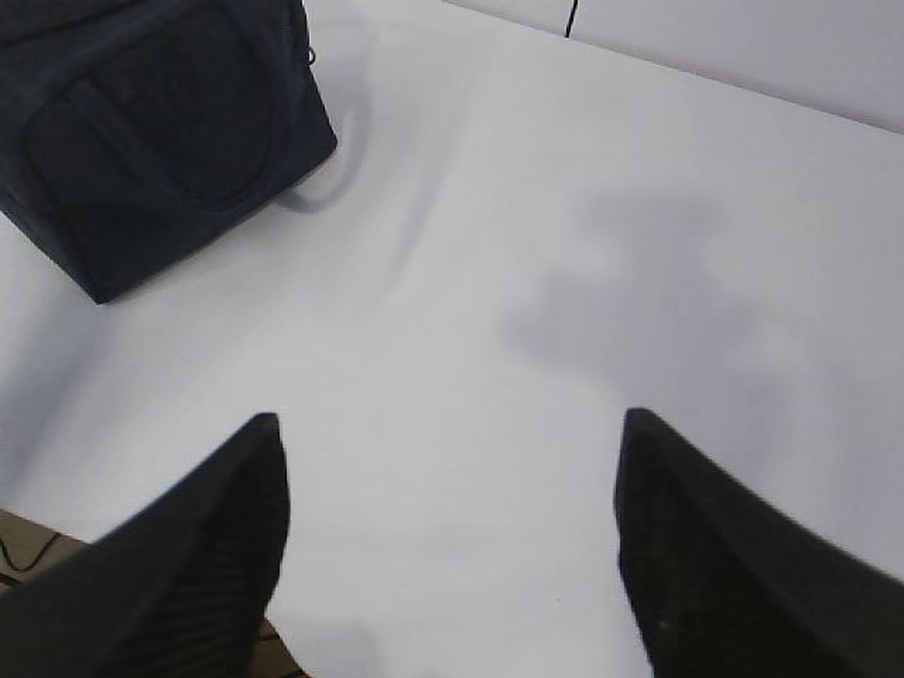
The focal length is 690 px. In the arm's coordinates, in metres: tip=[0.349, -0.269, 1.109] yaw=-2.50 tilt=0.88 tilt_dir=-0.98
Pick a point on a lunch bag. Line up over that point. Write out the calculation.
Lunch bag: pixel (157, 127)
Going straight down, the gripper lands at: (407, 601)
Gap right in the picture ≈ -0.161 m
Gap up in the picture ≈ 0.265 m
Picture right, in the arm's axes = (cos(yaw), sin(yaw)) = (cos(-2.50), sin(-2.50)) = (-0.801, -0.598)
Picture up, in the arm's axes = (-sin(yaw), cos(yaw)) = (0.598, -0.801)
Move = gap right × picture right + gap up × picture up = -0.161 × (-0.801, -0.598) + 0.265 × (0.598, -0.801) = (0.287, -0.116) m
New position = tip + move = (0.349, -0.269) + (0.287, -0.116) = (0.636, -0.385) m
Length of the move = √(0.287² + (-0.116)²) = 0.310 m
Lined up already (within 0.02 m)? 0.310 ≥ 0.02, so no
